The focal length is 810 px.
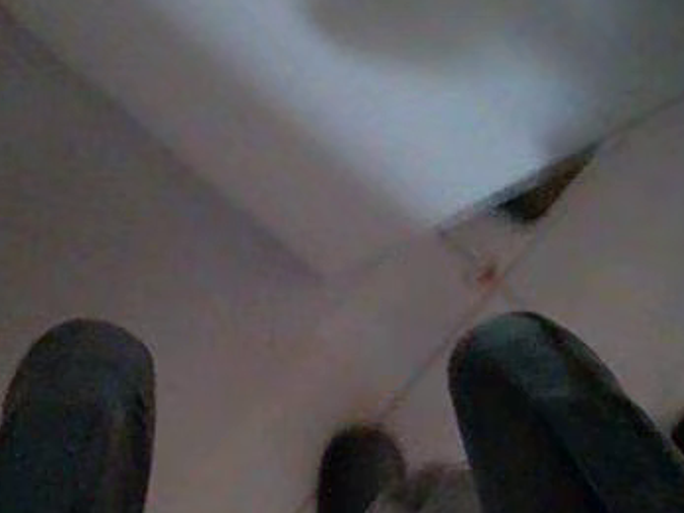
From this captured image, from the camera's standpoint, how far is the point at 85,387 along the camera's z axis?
79mm

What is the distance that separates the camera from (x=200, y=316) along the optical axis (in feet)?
2.009

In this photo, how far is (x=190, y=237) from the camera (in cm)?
61.7

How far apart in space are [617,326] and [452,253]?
0.461 feet

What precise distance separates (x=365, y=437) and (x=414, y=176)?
419mm

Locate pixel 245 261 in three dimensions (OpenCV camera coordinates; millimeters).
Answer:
(-76, 4, 617)

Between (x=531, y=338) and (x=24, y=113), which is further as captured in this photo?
(x=24, y=113)

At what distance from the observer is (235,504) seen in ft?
1.982

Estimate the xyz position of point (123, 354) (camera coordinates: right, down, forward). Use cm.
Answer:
(-2.5, 1.1, 8.9)

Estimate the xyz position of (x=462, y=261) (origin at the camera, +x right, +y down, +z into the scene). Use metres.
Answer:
(0.091, 0.005, 0.631)

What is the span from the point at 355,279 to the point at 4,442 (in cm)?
55.6

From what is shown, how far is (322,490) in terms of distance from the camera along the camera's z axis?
60.8 centimetres

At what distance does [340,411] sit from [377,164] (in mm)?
400

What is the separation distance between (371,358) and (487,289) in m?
0.104

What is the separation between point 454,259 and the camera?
2.070ft

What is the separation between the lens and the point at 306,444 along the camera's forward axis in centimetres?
61.2

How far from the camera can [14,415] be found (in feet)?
0.243

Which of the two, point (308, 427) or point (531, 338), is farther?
point (308, 427)

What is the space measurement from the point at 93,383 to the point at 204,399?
0.543m

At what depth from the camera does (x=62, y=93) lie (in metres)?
0.623
